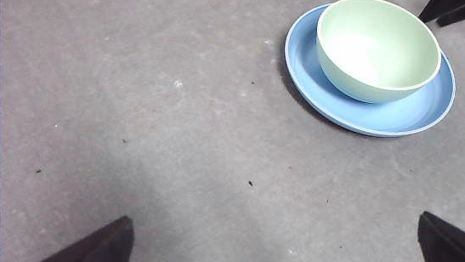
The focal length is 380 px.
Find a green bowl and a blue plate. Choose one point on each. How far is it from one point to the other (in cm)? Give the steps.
Green bowl: pixel (379, 54), depth ≈ 48.6 cm
Blue plate: pixel (413, 114), depth ≈ 43.4 cm
Gap across the image ≈ 8.1 cm
Depth gap = 48.6 - 43.4 = 5.2 cm
Total distance = sqrt(gap across the image^2 + depth gap^2) = sqrt(8.1^2 + 5.2^2) = 9.6 cm
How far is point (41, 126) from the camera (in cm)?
35.5
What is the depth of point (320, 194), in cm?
36.6
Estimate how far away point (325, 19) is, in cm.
42.8
